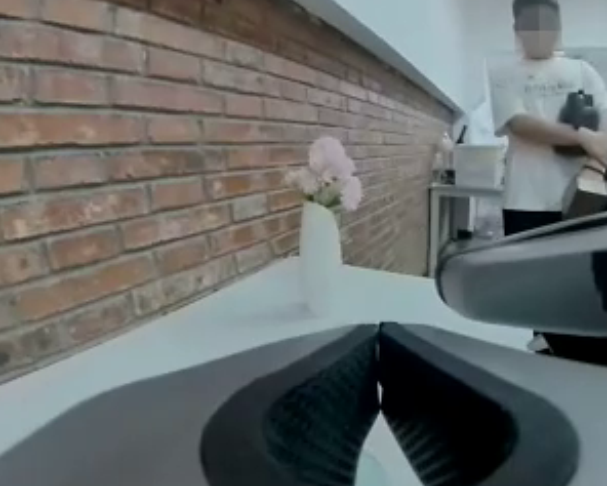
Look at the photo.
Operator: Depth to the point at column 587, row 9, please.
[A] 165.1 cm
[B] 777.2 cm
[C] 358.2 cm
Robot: [A]
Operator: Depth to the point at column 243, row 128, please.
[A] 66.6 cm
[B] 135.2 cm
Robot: [A]
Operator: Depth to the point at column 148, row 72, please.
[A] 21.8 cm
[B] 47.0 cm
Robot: [B]
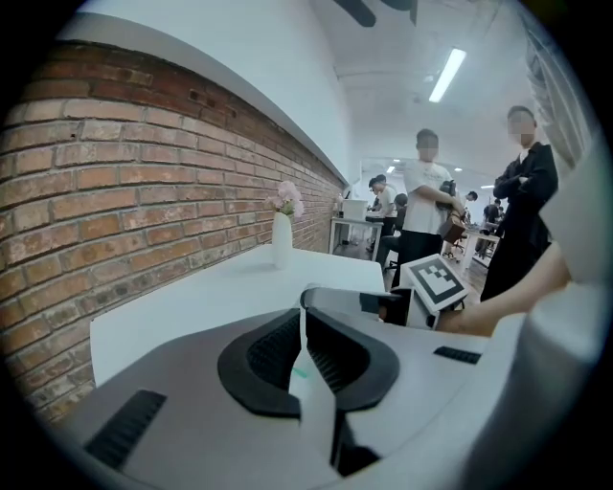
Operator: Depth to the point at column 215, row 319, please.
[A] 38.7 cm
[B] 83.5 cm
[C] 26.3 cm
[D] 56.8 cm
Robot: [C]
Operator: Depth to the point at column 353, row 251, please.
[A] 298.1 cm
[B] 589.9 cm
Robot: [A]
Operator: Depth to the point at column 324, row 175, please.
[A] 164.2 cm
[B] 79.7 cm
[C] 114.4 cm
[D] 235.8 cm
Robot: [A]
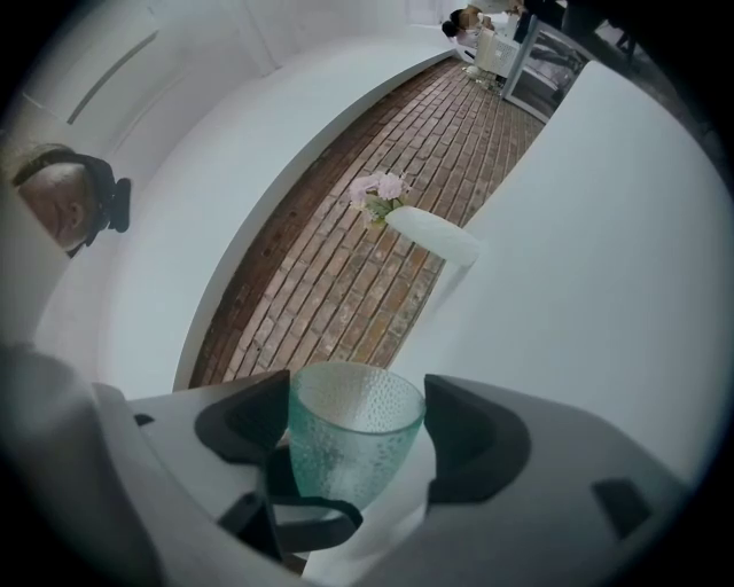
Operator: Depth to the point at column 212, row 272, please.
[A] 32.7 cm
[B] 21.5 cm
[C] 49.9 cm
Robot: [C]
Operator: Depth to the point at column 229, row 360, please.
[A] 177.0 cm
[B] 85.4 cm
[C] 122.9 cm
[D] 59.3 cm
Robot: [D]
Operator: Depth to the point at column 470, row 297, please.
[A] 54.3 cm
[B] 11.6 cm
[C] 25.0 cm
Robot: [C]
